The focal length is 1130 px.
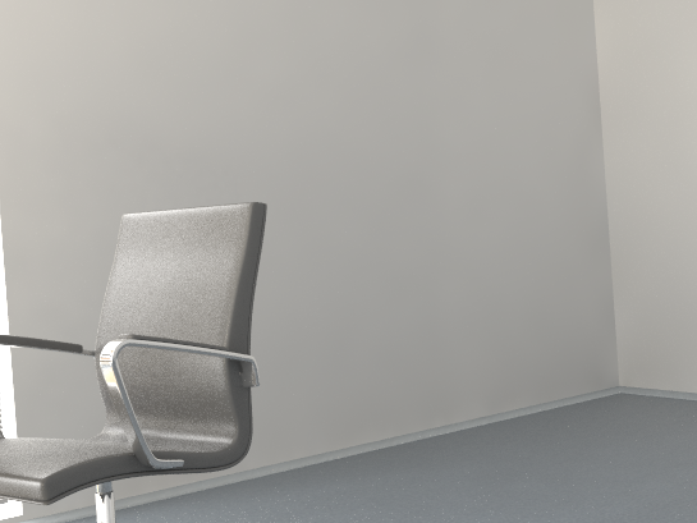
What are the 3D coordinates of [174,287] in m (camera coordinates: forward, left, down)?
(2.77, 0.41, 0.06)

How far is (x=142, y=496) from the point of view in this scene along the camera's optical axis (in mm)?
4290

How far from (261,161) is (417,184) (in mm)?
807

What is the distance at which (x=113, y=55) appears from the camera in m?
4.26

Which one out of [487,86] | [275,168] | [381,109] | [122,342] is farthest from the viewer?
[487,86]

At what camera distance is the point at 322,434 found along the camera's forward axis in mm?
4769

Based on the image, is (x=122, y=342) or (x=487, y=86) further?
(x=487, y=86)

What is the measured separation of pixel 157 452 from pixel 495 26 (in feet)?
11.4

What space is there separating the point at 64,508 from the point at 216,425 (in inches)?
67.1

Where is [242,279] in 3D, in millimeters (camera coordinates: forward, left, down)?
(2639, 242, 40)

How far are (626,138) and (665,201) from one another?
40 cm

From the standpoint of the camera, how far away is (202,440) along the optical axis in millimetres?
2677

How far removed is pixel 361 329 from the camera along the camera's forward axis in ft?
16.0

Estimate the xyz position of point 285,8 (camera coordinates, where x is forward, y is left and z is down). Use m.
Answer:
(4.69, 0.26, -1.04)

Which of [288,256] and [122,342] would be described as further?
[288,256]

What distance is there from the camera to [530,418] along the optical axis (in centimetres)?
530

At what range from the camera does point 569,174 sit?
5640 millimetres

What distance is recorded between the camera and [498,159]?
5.36m

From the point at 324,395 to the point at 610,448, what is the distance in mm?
1198

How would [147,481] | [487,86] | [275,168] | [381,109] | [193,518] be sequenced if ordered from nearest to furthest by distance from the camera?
[193,518]
[147,481]
[275,168]
[381,109]
[487,86]

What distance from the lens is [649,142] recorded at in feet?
18.2

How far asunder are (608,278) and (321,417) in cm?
187
